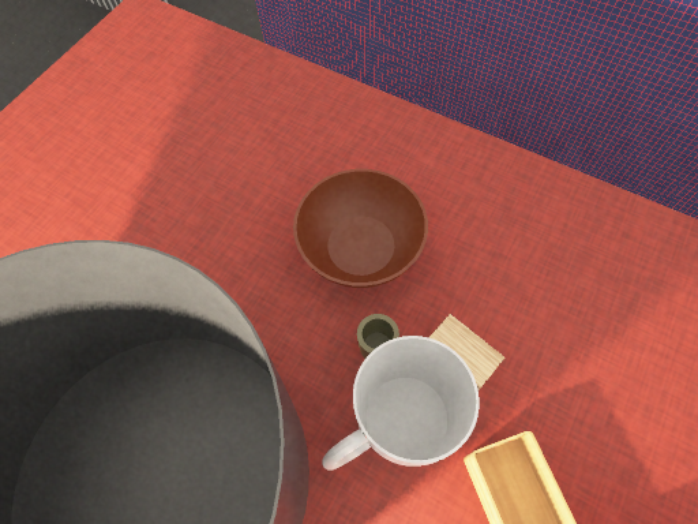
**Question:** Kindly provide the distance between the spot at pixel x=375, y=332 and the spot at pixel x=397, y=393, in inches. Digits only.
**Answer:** 2.2

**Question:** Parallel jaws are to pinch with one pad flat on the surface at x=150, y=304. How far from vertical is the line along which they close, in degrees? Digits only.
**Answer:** 88

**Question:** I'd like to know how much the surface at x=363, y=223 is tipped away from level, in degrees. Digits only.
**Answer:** 6

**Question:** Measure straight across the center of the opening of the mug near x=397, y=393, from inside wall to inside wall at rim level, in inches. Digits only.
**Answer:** 3.2

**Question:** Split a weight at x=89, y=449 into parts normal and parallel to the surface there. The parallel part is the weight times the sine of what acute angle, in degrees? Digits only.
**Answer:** 0

